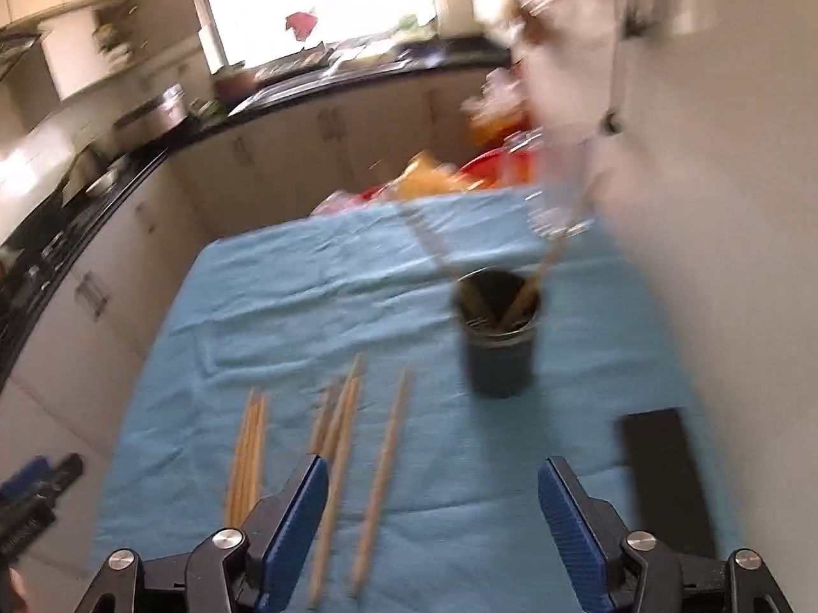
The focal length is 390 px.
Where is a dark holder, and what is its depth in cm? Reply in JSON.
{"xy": [497, 359], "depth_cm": 32.6}
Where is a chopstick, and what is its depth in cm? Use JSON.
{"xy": [369, 529], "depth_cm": 31.0}
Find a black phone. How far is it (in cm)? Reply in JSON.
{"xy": [657, 451], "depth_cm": 30.8}
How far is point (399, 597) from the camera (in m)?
0.272
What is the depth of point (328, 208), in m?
0.947
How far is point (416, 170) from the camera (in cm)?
84.5
